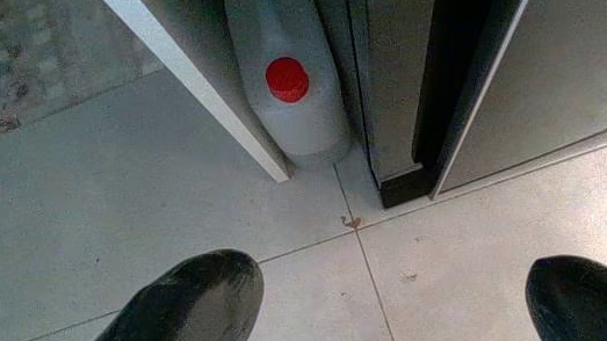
In camera coordinates, the red cap has a depth of 0.492 meters.
The red cap is approximately 0.043 meters in width.
